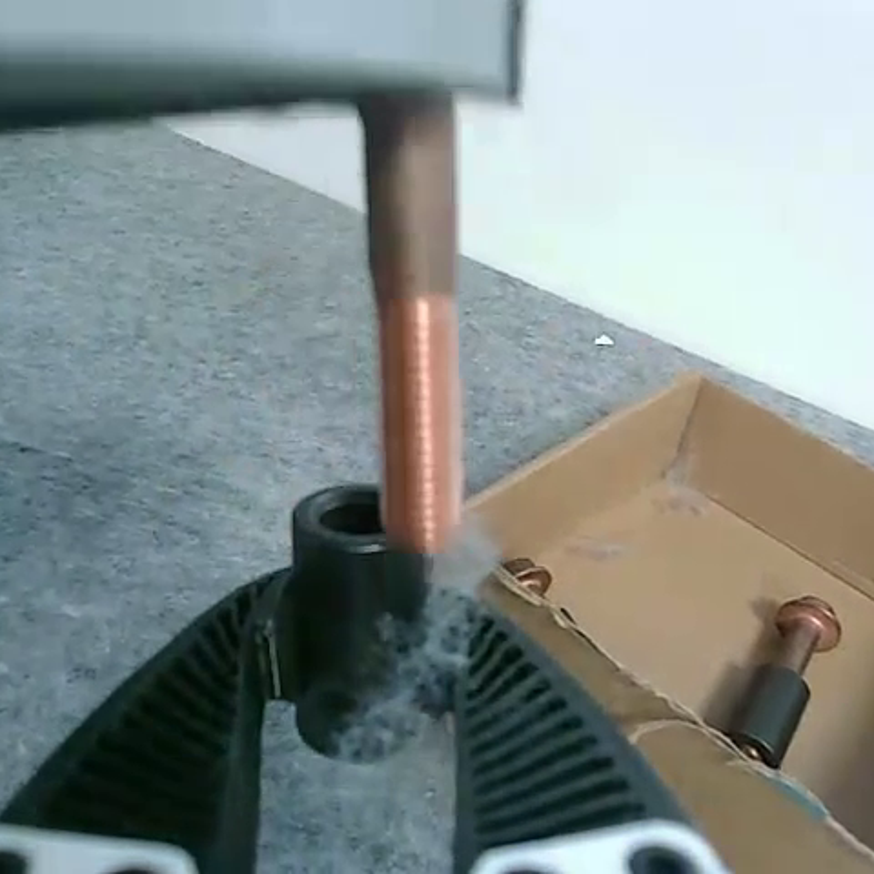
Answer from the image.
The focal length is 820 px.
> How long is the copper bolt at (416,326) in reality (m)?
around 0.055 metres
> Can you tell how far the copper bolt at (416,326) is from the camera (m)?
around 0.097 metres
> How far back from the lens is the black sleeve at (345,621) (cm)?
around 10.7 centimetres
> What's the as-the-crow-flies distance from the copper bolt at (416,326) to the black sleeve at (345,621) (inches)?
around 1.6 inches
